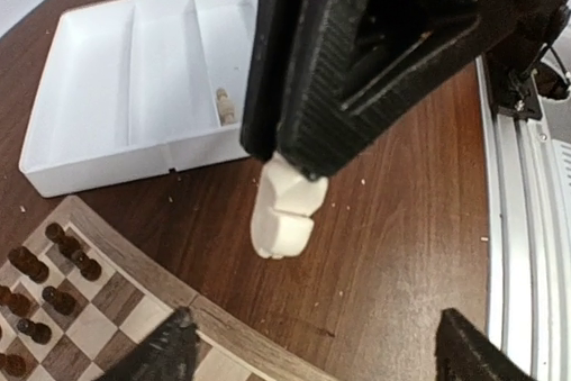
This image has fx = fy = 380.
<question>Determine how far the end effector tips are from the pawn at 39,332.
[A] 2 cm
[B] 10 cm
[C] 5 cm
[D] 22 cm</question>
<answer>D</answer>
<question>Is the separation between the white tray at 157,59 and the tool tip below 20 cm?
[A] Yes
[B] No</question>
<answer>B</answer>
<question>Fingertips: closer than 37 cm to the board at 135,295?
[A] Yes
[B] No</question>
<answer>A</answer>
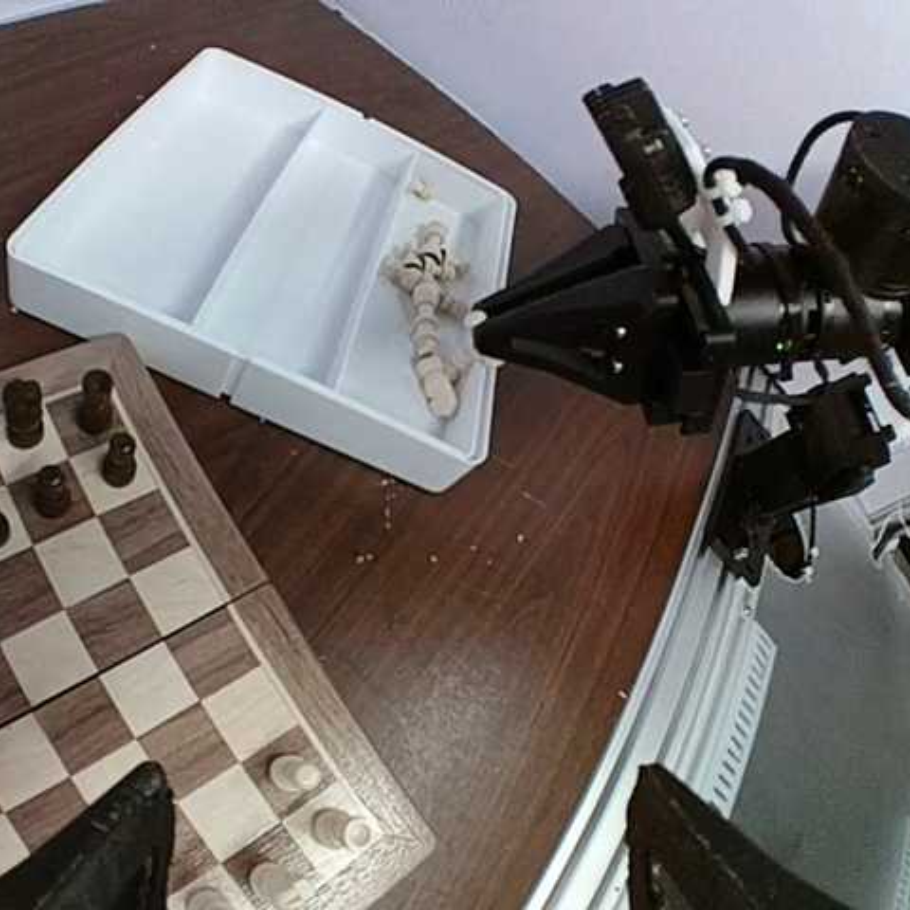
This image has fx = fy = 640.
<question>Determine how far the end effector tips are from the white plastic tray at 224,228.
[A] 37 cm
[B] 63 cm</question>
<answer>A</answer>
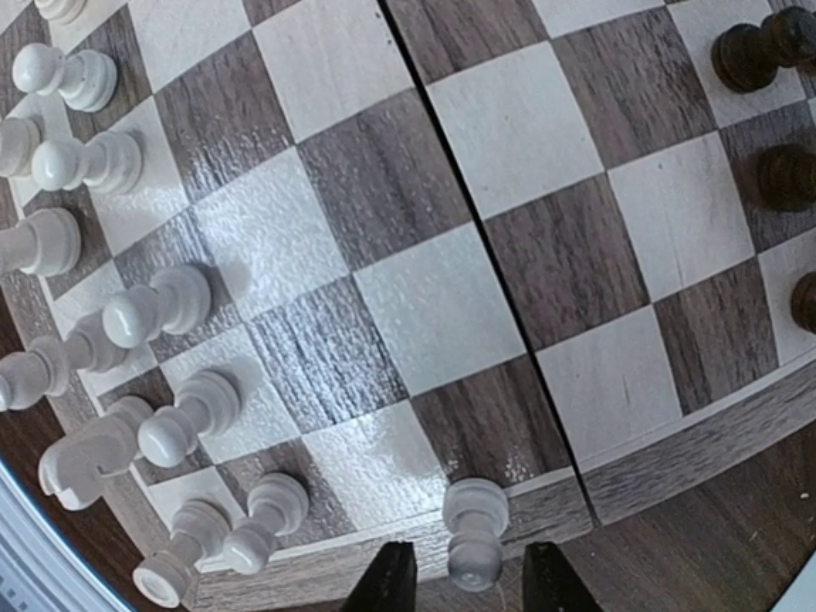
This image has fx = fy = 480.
<question>Determine how far the end effector tips are from the board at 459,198.
[A] 14 cm
[B] 4 cm
[C] 8 cm
[D] 25 cm</question>
<answer>C</answer>
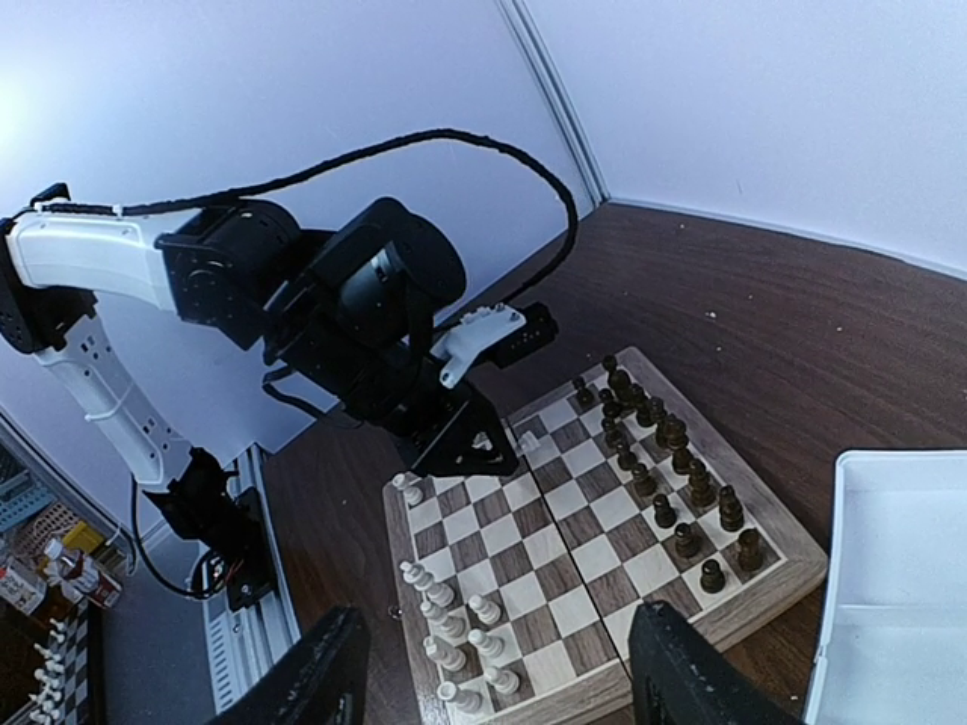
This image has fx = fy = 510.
<question>Determine how far the end effector tips are from the board at 555,539.
[A] 29 cm
[B] 13 cm
[C] 6 cm
[D] 3 cm</question>
<answer>A</answer>
